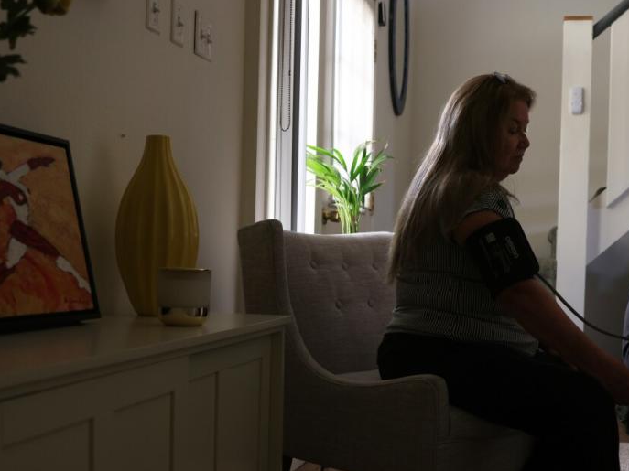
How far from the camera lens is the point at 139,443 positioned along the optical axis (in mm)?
1135

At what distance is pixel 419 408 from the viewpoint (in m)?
1.68

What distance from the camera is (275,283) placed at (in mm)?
1901

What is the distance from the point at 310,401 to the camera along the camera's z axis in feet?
6.20

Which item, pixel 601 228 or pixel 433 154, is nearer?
pixel 433 154

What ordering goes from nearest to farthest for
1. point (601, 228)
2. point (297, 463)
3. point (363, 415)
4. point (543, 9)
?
1. point (363, 415)
2. point (297, 463)
3. point (601, 228)
4. point (543, 9)

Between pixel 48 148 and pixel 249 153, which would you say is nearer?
pixel 48 148

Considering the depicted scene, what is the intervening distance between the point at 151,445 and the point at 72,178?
0.56 meters

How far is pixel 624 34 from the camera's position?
12.3ft

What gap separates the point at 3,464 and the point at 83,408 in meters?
0.15

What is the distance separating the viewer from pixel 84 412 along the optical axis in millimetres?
1001

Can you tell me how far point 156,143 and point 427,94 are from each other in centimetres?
379

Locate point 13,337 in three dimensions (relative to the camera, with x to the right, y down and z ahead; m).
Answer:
(-0.41, 0.14, 1.20)

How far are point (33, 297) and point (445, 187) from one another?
856 millimetres

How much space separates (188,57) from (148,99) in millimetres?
223

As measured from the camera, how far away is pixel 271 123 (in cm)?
250

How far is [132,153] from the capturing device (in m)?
1.83

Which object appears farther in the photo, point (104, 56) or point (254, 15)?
point (254, 15)

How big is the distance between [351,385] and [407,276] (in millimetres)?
269

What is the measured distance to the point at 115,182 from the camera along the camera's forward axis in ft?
5.78

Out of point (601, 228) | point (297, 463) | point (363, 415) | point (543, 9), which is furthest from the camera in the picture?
point (543, 9)

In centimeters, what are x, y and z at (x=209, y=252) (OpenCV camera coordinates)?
(-26, 4, 216)

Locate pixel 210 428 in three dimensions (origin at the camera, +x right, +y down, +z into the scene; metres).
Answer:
(-0.17, 0.31, 1.37)
